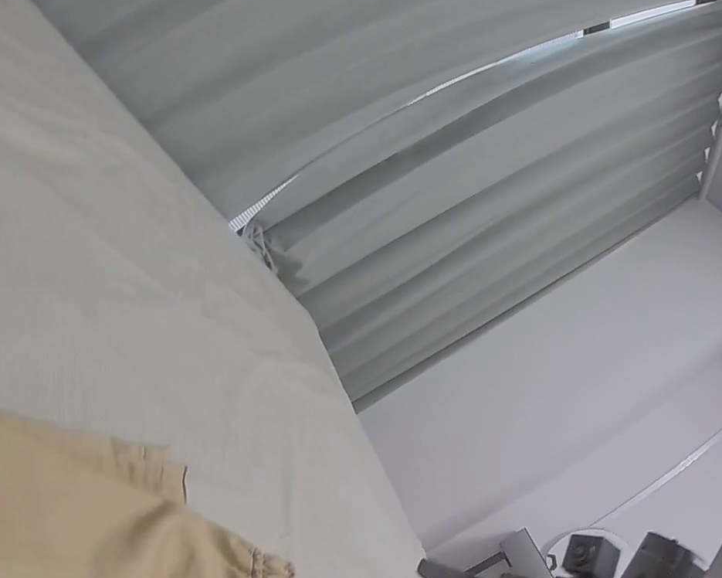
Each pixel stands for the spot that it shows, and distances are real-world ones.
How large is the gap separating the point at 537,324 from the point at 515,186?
0.889 m

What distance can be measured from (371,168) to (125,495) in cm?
131.8

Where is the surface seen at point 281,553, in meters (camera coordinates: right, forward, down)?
(-0.076, 0.322, 0.249)

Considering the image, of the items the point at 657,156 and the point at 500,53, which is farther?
the point at 657,156

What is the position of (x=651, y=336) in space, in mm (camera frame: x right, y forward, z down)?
(1638, 1990, 181)

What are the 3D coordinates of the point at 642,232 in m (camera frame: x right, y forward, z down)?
(1.762, 2.298, -0.437)

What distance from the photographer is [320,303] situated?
1.689 meters

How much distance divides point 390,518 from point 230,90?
1150mm

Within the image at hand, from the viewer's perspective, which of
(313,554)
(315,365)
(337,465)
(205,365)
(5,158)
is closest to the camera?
(5,158)

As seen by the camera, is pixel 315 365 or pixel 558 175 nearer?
pixel 315 365

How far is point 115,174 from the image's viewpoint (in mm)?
560

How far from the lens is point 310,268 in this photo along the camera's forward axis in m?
1.510

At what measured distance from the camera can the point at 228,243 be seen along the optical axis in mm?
1056

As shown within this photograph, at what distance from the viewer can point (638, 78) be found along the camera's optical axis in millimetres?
1459

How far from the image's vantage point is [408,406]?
2.147m

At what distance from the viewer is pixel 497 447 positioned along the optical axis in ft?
6.451

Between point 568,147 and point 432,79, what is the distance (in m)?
0.737

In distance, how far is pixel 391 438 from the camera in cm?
208.7

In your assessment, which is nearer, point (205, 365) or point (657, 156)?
point (205, 365)

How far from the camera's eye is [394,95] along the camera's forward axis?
3.974 feet

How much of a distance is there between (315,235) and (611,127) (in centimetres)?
136.5

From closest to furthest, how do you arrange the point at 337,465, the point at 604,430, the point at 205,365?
the point at 205,365
the point at 337,465
the point at 604,430

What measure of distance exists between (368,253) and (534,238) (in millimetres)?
868
